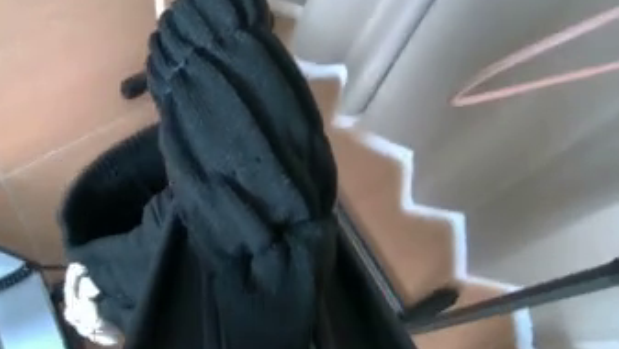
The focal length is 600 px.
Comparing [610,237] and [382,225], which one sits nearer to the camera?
[610,237]

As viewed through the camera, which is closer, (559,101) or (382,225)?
(559,101)

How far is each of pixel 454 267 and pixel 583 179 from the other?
44.3 cm

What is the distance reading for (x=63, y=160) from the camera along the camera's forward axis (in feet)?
4.156

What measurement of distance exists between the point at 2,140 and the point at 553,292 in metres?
1.129

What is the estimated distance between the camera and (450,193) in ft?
4.302

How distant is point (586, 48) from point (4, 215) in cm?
109.6

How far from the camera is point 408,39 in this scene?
1113 millimetres

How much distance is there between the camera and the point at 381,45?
1192mm

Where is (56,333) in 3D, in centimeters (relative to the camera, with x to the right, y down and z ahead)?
(-42.0, 26.4, 91.1)

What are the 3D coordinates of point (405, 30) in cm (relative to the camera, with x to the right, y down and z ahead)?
(16.0, -25.2, 110.7)

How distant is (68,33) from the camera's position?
138.1 cm

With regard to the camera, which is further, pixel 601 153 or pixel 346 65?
pixel 346 65

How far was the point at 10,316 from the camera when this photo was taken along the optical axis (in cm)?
89.7

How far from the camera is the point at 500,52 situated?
3.440 feet

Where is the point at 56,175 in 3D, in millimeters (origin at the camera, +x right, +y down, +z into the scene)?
(-566, 0, 1250)

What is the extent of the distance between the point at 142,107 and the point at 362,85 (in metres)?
0.501

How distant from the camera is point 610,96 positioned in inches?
35.74

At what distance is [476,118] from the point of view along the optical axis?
1109 mm

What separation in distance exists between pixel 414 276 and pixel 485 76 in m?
0.466

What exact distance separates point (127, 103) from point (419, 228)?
0.729 m
